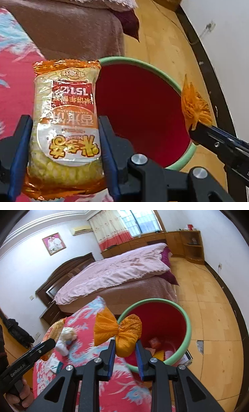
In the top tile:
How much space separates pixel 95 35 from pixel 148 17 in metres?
1.383

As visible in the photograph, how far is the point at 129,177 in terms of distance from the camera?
0.084 meters

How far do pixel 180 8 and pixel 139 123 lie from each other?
6.855 ft

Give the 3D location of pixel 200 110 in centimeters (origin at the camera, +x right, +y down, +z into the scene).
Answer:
(7.5, 1.1, 19.3)

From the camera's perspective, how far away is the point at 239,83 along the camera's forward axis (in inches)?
45.79

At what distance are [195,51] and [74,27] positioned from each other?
4.459 ft

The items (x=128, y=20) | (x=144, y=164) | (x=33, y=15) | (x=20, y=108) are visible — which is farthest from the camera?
(x=128, y=20)

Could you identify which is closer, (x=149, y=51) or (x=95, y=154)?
(x=95, y=154)

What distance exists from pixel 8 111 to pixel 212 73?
1484mm

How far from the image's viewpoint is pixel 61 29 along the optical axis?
26.72 inches

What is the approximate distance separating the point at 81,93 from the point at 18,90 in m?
0.180

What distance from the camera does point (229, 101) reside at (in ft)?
3.989

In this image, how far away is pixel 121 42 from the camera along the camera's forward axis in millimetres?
807

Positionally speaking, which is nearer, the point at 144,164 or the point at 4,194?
the point at 4,194

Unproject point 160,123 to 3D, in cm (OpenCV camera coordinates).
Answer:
(8.3, 5.3, 47.4)

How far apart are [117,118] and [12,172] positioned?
0.460 m

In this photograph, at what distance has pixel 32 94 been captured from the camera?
0.858 ft

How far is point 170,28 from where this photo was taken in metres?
1.940

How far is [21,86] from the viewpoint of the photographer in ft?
0.859

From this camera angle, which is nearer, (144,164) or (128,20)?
(144,164)

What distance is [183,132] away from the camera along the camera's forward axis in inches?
15.38

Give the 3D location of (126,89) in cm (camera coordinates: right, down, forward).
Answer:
(0.5, -2.4, 45.8)

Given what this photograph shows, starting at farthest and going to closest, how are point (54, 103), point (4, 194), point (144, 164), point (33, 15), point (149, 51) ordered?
point (149, 51) > point (33, 15) > point (54, 103) > point (144, 164) > point (4, 194)
